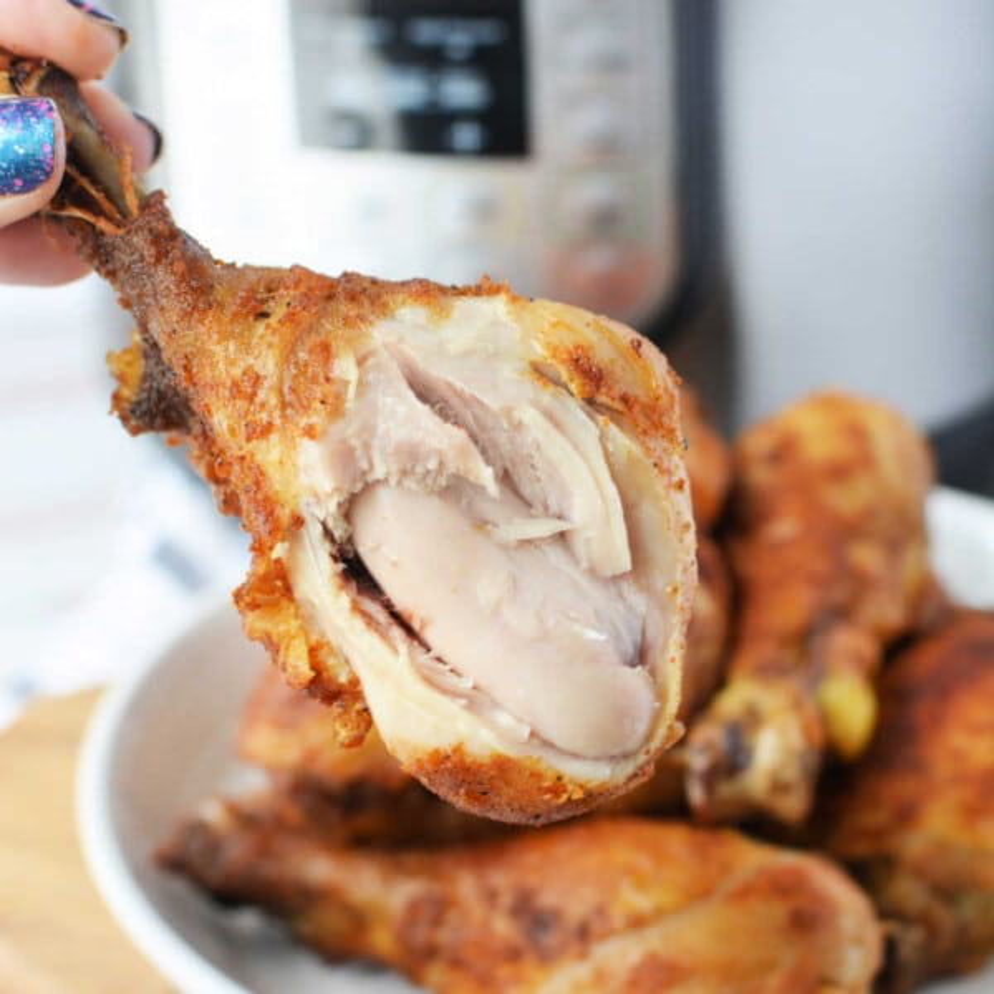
From this vantage point, how far off is the control panel button at 603,275?
(a) 0.518 meters (b) 2.317 meters (c) 1.096 meters
a
Please tell me the depth of the fried chicken drumstick at 550,907 as seen from the camera.
(a) 0.346 meters (b) 0.579 meters
a
Is point 794,48 farther from the camera than point 787,630, or is it the other way around?
(a) point 794,48 (b) point 787,630
a
Next: point 646,613 or point 361,103, which is closer to the camera?
(a) point 646,613 (b) point 361,103
a
